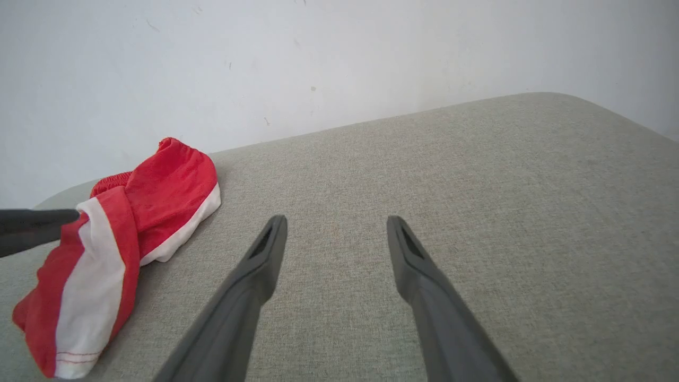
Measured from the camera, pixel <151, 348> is 7 in away.
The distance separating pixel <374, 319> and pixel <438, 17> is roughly 20 in.
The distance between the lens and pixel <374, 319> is 7 in.
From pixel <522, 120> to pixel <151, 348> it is 18 in.
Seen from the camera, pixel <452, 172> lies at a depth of 10 in.
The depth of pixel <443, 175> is 10 in.
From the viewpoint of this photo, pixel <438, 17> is 18 in away.
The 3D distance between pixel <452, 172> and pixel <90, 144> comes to 34 in.
